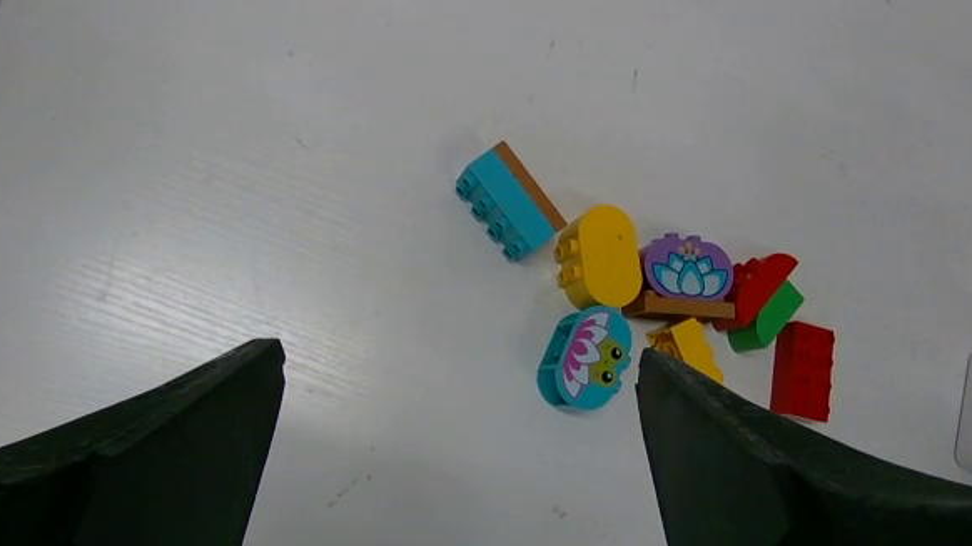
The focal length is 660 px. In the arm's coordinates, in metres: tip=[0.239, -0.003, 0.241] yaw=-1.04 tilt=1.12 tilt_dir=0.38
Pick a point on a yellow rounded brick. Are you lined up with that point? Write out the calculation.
Yellow rounded brick: pixel (595, 251)
Where the gripper would land if it went straight down: (355, 399)
Gap right in the image ≈ 0.133 m
Gap up in the image ≈ 0.088 m
Image right, in the arm's axes = (cos(yaw), sin(yaw)) = (cos(-1.04), sin(-1.04)) = (0.506, -0.862)
Image up, in the arm's axes = (-sin(yaw), cos(yaw)) = (0.862, 0.506)
Move = gap right × image right + gap up × image up = 0.133 × (0.506, -0.862) + 0.088 × (0.862, 0.506) = (0.143, -0.070) m
Target = tip + move = (0.239, -0.003) + (0.143, -0.070) = (0.382, -0.073) m
Length of the move = √(0.143² + (-0.070)²) = 0.159 m
Lined up (within 0.02 m)? 0.159 ≥ 0.02, so no
